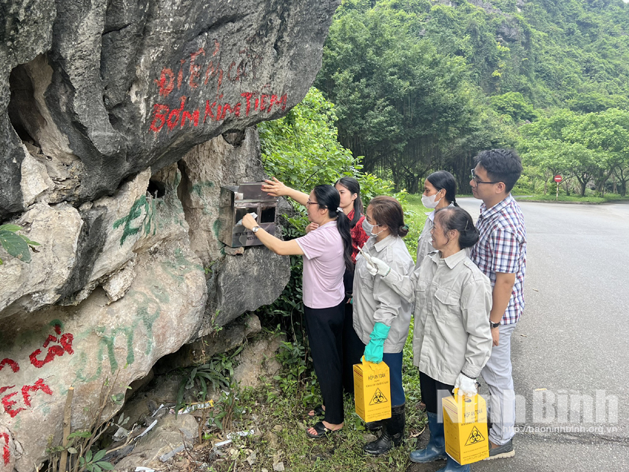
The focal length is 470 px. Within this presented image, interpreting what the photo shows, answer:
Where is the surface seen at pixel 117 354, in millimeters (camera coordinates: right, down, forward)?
(-1307, 782, 3084)

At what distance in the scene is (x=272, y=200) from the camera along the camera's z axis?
380cm

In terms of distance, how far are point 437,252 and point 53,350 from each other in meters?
2.57

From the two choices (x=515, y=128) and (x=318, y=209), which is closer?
(x=318, y=209)

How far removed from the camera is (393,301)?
10.7 ft

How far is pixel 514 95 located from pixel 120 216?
47662mm

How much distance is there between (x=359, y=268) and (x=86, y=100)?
206 cm

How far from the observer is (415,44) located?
24.7 metres

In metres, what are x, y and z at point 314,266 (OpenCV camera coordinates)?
(0.00, 0.23, 3.54)

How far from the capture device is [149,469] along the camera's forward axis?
3.18m

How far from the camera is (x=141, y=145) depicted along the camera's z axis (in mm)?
2786

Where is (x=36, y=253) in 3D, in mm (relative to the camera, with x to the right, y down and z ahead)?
(-1425, 91, 2380)

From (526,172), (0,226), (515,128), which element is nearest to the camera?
(0,226)

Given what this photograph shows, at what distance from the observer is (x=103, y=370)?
303cm

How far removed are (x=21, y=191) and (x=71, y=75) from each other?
0.63 metres

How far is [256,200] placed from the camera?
370 cm

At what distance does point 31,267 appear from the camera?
7.71 ft

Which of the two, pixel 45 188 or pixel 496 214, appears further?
pixel 496 214

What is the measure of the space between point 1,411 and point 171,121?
1950 mm

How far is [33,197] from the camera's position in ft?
7.92

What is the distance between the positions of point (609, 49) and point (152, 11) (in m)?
69.1

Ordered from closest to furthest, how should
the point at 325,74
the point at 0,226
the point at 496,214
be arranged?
the point at 0,226, the point at 496,214, the point at 325,74

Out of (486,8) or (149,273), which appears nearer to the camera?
(149,273)
